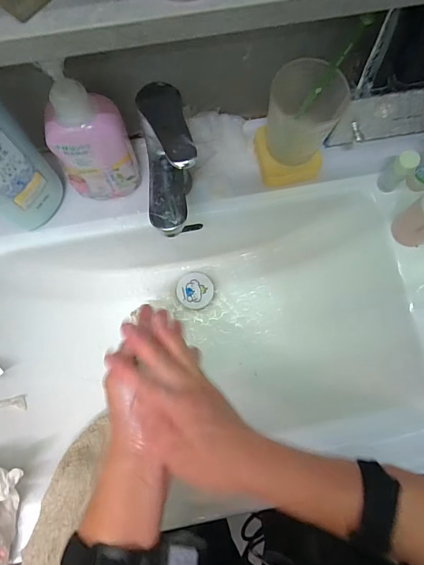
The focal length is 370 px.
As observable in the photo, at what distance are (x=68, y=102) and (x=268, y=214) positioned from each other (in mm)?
357

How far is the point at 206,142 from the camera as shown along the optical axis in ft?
1.672

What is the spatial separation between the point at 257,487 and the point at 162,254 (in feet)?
1.410

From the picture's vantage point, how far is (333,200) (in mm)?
565

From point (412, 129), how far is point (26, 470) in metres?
0.682

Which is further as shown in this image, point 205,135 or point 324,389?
point 324,389

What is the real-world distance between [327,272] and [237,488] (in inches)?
14.75

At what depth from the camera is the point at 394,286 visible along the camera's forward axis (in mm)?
510

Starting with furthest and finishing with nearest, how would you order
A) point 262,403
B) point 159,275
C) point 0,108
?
point 159,275, point 262,403, point 0,108

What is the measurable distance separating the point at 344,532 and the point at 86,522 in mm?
202

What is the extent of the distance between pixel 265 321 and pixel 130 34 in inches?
18.85

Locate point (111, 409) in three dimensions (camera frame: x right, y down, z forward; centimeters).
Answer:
(-9.0, 11.4, 33.2)

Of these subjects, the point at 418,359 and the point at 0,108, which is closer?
the point at 0,108

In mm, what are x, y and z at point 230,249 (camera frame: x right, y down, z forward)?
(32, -58, 648)

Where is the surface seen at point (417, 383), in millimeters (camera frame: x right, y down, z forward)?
(268, 131, 481)

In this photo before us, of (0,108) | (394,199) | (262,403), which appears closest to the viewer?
(0,108)

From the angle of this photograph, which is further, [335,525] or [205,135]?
[205,135]

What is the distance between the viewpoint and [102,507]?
0.298m

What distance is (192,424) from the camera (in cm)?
30.4

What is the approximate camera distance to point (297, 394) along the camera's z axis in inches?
22.92

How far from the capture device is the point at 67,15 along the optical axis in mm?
211

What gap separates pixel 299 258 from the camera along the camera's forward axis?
1.997 ft

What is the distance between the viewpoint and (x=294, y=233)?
608 millimetres
